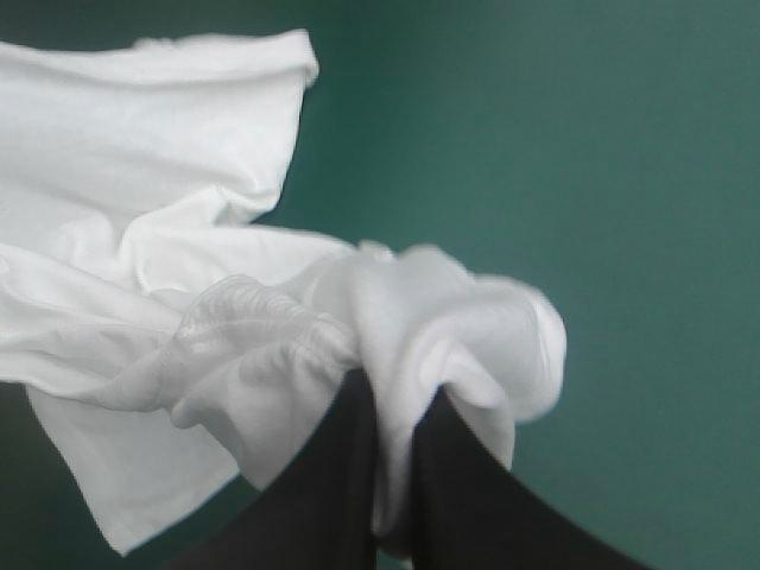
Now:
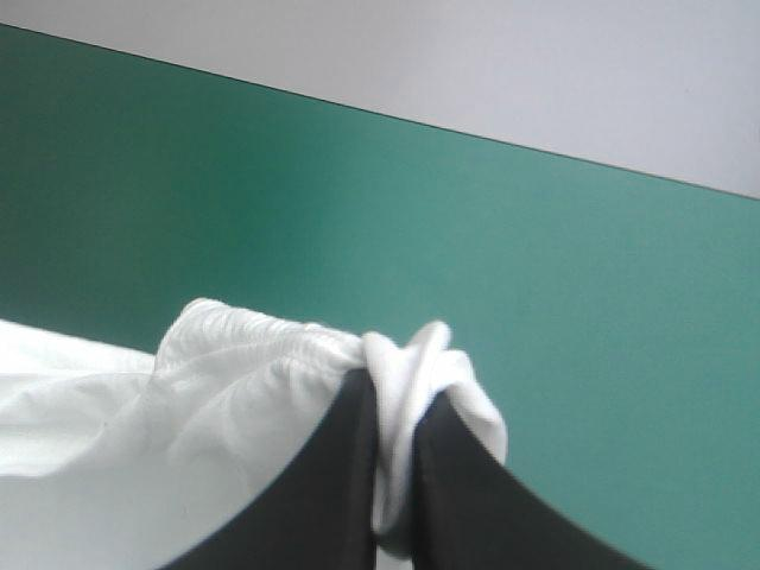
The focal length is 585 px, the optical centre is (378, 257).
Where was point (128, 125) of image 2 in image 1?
out of view
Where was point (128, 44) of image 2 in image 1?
out of view
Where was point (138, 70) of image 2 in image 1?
out of view
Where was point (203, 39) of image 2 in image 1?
out of view
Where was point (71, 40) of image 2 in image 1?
out of view
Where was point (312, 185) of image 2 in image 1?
out of view
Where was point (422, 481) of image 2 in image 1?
on the gripper
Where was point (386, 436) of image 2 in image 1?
moved
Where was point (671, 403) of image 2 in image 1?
out of view
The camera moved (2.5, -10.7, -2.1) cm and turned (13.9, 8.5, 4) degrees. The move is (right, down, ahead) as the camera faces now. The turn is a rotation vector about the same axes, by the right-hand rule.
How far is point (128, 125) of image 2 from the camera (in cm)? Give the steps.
Match in image 1: out of view, so can't triangulate
Depth ~ 57.5 cm
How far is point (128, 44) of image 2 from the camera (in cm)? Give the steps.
Match in image 1: out of view, so can't triangulate
Depth ~ 61.9 cm
